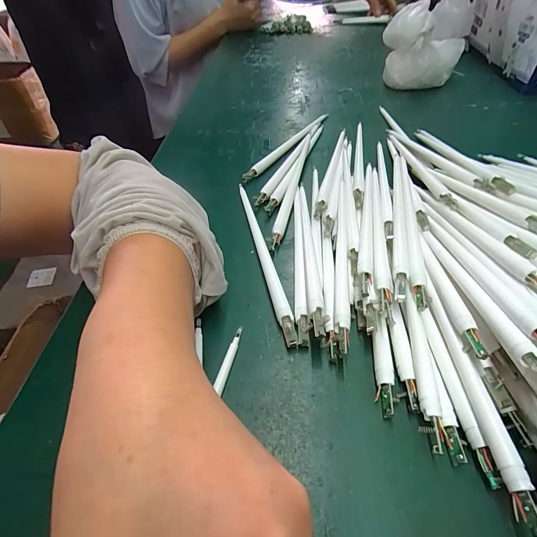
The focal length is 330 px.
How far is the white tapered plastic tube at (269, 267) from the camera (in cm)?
30.0
